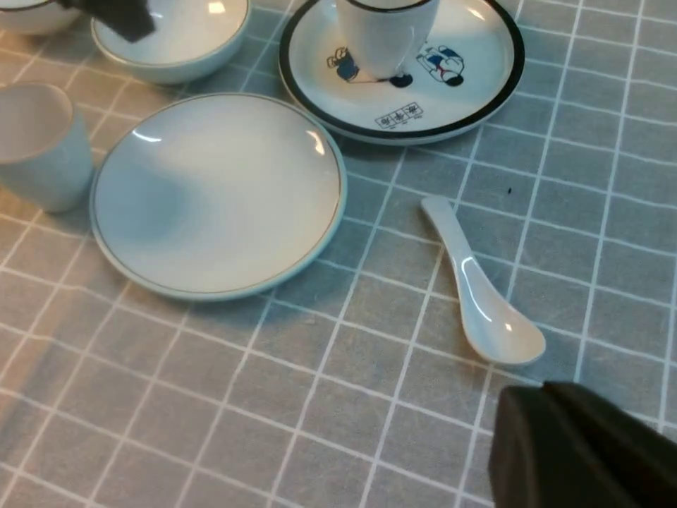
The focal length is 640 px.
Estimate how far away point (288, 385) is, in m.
0.39
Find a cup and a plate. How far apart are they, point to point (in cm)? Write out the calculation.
Cup: at (25, 132), depth ~ 42.9 cm
Plate: at (219, 191), depth ~ 46.5 cm
Offset in the image plane ~ 12.9 cm
Depth offset = 46.5 - 42.9 = 3.6 cm
Distance = sqrt(offset in the image plane**2 + depth offset**2) = sqrt(12.9**2 + 3.6**2) = 13.4 cm
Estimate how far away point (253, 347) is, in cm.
40.7
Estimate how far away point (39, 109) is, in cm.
43.3
